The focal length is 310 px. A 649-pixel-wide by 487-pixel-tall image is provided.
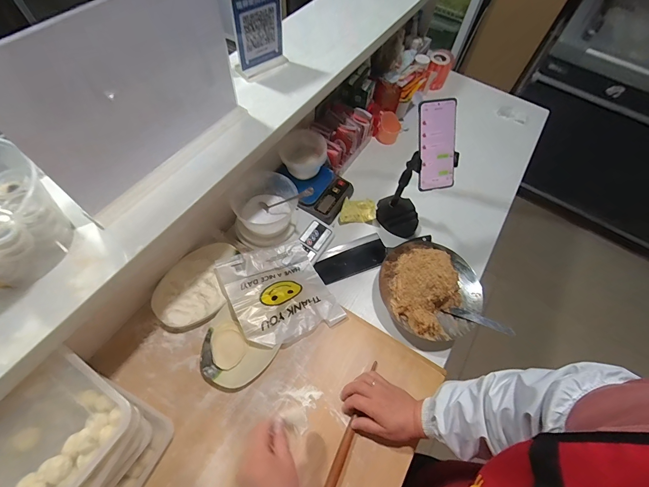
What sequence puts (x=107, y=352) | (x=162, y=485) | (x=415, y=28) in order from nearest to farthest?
(x=162, y=485)
(x=107, y=352)
(x=415, y=28)

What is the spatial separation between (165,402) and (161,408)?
0.010 metres

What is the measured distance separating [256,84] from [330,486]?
72.1cm

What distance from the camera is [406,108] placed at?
98.5cm

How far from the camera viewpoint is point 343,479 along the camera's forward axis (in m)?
0.514

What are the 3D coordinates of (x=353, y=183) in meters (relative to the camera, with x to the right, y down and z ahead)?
(0.094, -0.193, 0.993)

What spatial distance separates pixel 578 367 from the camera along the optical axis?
35.0 centimetres

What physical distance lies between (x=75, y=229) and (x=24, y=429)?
255mm

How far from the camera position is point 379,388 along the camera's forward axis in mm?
550

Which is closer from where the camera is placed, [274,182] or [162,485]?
[162,485]

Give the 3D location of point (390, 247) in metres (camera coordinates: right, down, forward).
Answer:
(0.163, 0.010, 0.758)

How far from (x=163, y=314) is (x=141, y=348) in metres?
0.082

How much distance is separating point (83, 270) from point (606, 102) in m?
2.050

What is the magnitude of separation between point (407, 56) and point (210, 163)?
0.822 metres

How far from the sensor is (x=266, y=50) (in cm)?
60.3

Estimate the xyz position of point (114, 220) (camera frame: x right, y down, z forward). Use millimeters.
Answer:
(-295, -32, 434)

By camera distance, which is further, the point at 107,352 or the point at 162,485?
the point at 107,352

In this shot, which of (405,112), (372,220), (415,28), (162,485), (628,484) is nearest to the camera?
(628,484)

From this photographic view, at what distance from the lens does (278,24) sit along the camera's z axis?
0.582 metres

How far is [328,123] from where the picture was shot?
876 millimetres

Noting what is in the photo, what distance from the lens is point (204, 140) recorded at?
50.6cm

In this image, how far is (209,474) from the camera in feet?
1.668

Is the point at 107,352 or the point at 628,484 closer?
the point at 628,484
